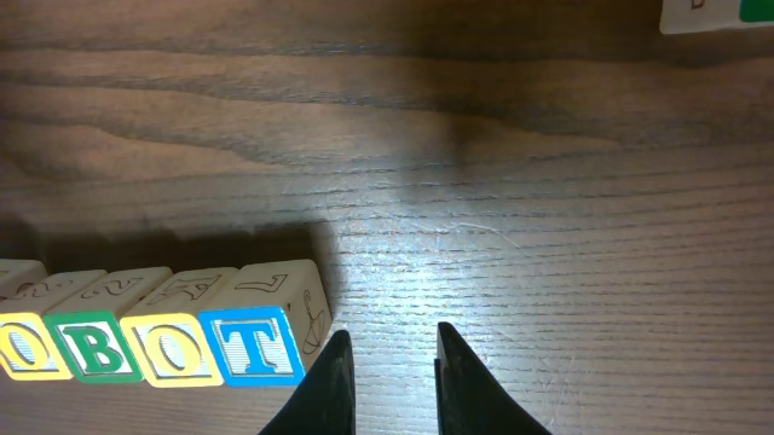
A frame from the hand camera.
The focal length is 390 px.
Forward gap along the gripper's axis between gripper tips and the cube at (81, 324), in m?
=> 0.031m.
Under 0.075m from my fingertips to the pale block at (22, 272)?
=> No.
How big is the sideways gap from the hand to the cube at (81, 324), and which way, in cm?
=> Left by 10.2cm.
